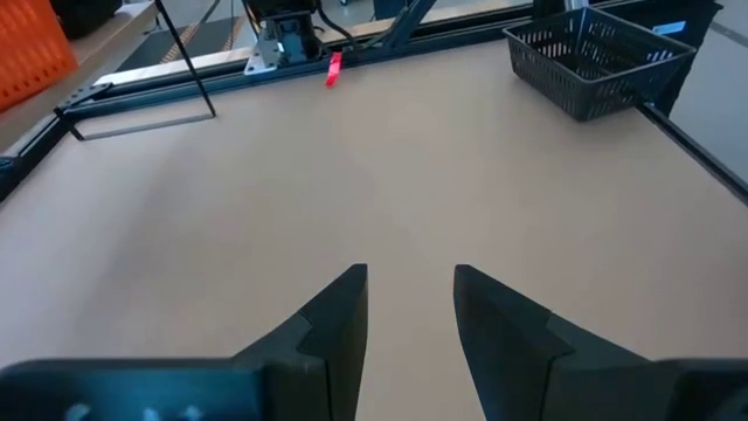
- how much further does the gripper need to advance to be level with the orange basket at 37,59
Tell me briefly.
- Around 18.4 centimetres forward.
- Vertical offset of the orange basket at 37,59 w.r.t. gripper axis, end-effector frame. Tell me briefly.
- You need 6.8 centimetres up.
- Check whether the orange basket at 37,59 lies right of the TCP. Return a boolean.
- False
